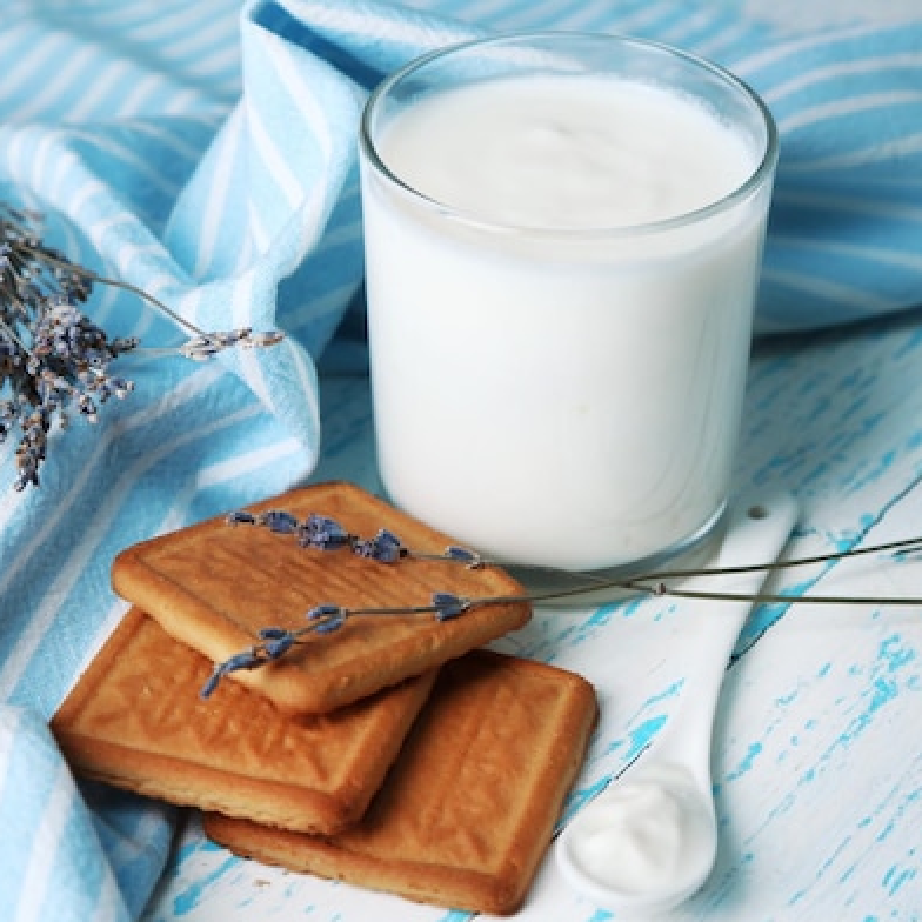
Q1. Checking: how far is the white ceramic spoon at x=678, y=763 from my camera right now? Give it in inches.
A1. 19.1 inches

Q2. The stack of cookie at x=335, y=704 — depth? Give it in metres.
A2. 0.459 metres

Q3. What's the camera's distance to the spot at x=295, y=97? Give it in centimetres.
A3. 54.5 centimetres

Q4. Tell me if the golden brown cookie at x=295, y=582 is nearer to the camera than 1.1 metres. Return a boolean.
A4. true

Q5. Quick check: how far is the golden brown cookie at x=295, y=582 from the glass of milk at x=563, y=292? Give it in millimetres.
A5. 75 millimetres

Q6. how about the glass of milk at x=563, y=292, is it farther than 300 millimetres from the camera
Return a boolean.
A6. true

